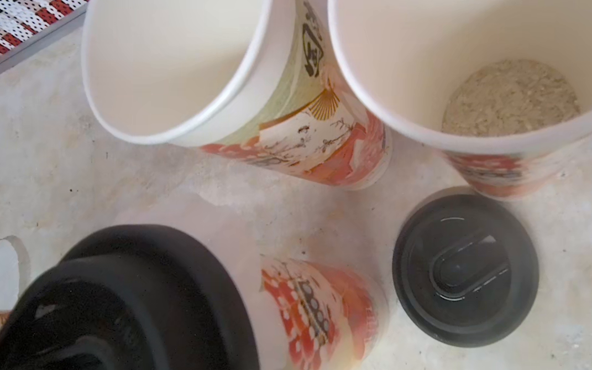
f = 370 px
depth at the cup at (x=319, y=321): 140 millimeters
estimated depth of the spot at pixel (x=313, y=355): 129 millimeters
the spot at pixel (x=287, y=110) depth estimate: 147 millimeters
